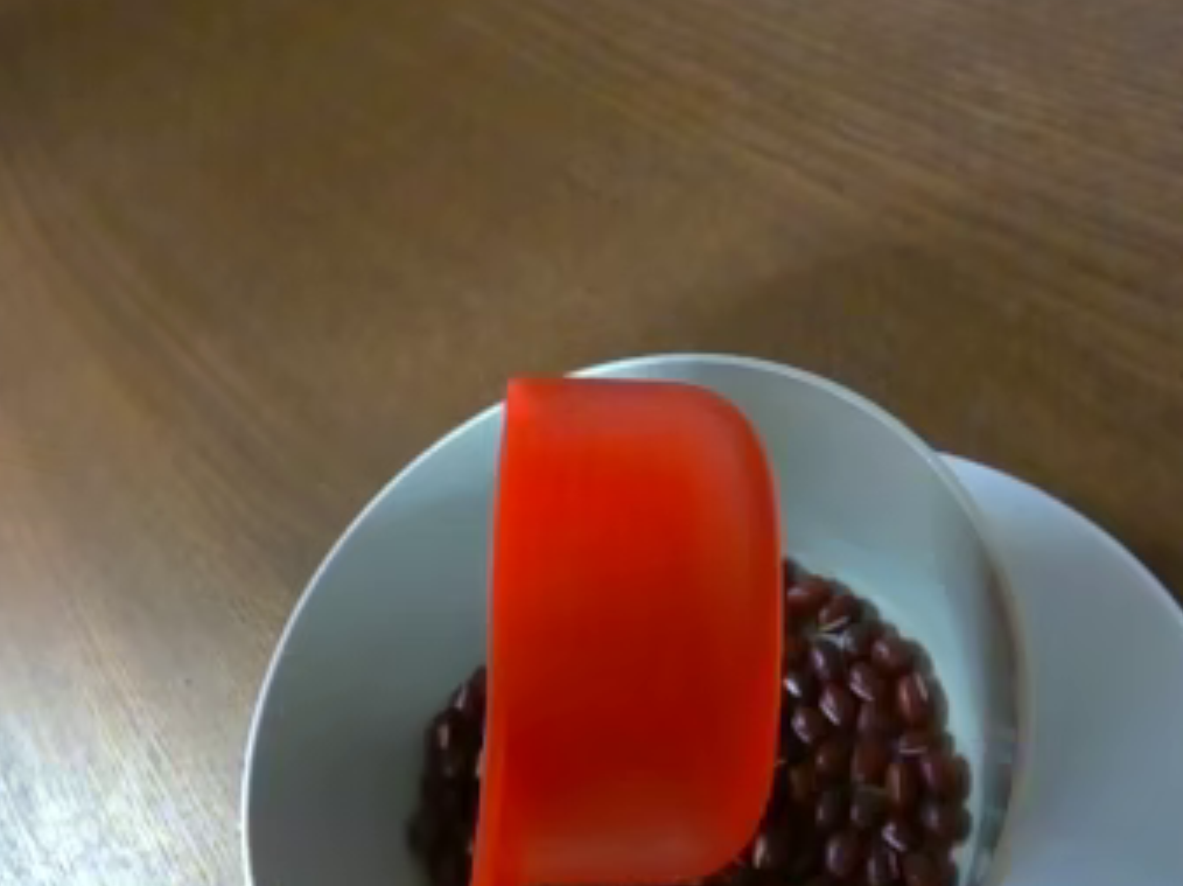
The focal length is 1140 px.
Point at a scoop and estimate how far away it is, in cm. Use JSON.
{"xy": [635, 516], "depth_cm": 10.5}
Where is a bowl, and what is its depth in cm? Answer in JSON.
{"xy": [379, 649], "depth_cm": 20.6}
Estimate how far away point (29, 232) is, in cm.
49.6
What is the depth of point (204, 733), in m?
0.317
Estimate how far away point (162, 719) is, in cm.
32.8
